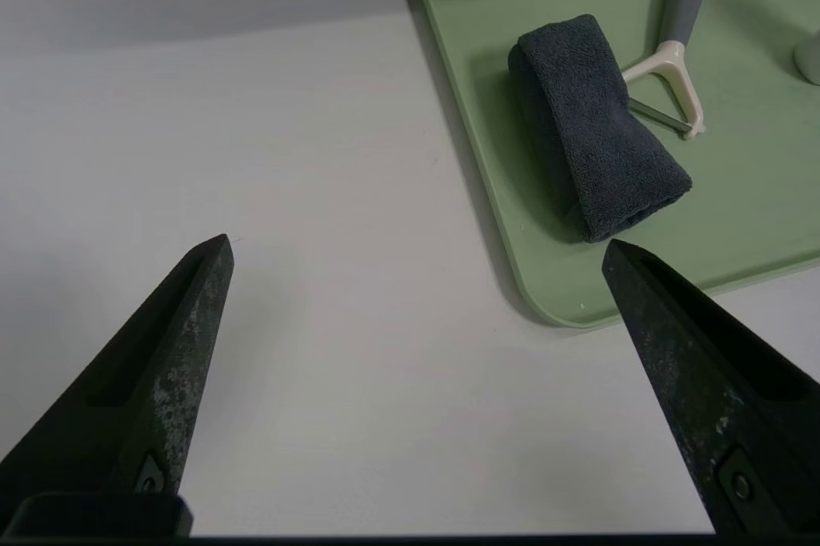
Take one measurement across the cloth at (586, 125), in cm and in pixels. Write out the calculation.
Actual size ≈ 6.1 cm
Endpoints: (535, 155), (631, 99)
Apparent size = √((631 - 535)² + (155 - 99)²) = 111 px
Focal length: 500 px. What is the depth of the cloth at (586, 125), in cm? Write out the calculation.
Depth = focal length · actual size / apparent size = 500 · 6.1 / 111 = 27.5 cm
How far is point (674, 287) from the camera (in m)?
0.103
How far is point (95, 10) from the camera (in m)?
0.294
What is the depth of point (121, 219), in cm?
26.4
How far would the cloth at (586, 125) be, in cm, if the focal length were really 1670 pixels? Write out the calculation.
Depth = focal length · actual size / apparent size = 1670 · 6.1 / 111 = 91.8 cm
